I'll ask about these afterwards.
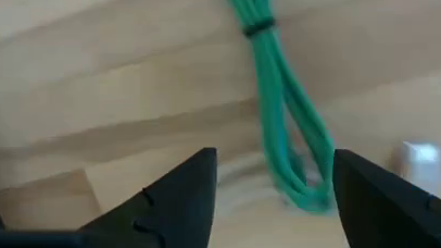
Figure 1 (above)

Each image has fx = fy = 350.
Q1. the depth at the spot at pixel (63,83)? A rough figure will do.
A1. Close to 19 centimeters.

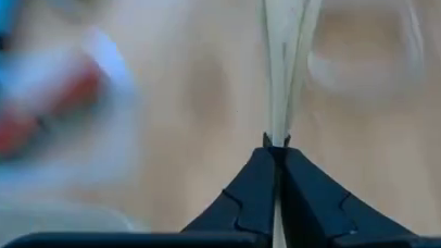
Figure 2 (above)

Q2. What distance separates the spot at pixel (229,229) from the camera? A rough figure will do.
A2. 6 centimeters from the camera.

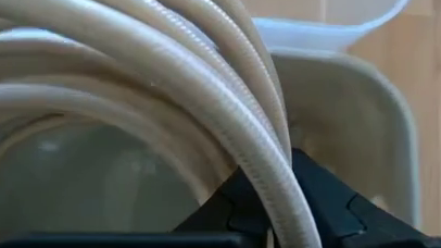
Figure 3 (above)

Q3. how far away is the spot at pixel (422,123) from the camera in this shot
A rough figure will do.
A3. Its depth is about 17 centimeters.

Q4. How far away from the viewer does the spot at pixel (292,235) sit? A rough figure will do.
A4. Depth: 7 centimeters.

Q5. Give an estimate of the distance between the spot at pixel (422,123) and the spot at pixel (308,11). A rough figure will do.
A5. The distance is about 8 centimeters.

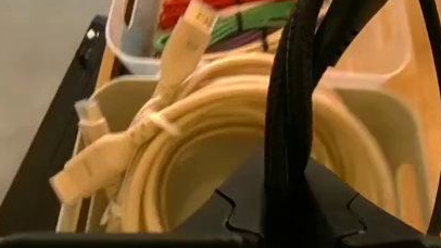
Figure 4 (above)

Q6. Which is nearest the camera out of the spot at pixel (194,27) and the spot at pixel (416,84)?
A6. The nearer one is the spot at pixel (194,27).

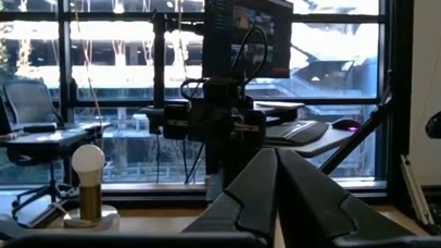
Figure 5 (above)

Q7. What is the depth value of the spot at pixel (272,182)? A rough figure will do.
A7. About 8 centimeters from the camera.

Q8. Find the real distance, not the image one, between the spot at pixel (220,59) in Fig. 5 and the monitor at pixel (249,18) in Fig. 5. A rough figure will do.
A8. Close to 24 centimeters.

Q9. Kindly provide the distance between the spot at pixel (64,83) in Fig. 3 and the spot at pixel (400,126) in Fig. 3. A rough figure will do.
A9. About 10 centimeters apart.

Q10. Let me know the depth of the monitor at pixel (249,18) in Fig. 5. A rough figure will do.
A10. Depth: 139 centimeters.

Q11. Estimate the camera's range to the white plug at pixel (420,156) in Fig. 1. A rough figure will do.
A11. 19 centimeters from the camera.

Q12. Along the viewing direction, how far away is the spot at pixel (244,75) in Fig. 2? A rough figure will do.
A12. Roughly 41 centimeters from the viewpoint.

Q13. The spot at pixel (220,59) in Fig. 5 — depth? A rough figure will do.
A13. About 130 centimeters.

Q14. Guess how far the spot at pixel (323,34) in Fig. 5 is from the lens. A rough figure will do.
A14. Around 346 centimeters.

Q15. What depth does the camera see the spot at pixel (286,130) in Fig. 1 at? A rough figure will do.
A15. Looks like 17 centimeters.

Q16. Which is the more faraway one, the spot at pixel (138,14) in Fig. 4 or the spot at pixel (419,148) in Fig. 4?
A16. The spot at pixel (138,14) in Fig. 4, it's more distant.

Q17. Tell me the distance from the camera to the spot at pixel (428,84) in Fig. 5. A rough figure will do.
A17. Maybe 297 centimeters.

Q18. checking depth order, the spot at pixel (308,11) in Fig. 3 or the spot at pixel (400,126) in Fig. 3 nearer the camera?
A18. I'd say the spot at pixel (400,126) in Fig. 3.

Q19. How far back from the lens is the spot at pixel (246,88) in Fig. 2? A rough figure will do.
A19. Estimated at 40 centimeters.

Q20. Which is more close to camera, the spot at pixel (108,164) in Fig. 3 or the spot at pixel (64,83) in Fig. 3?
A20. the spot at pixel (64,83) in Fig. 3

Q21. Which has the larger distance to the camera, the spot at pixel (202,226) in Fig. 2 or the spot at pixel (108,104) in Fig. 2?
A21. The spot at pixel (108,104) in Fig. 2 is farther.

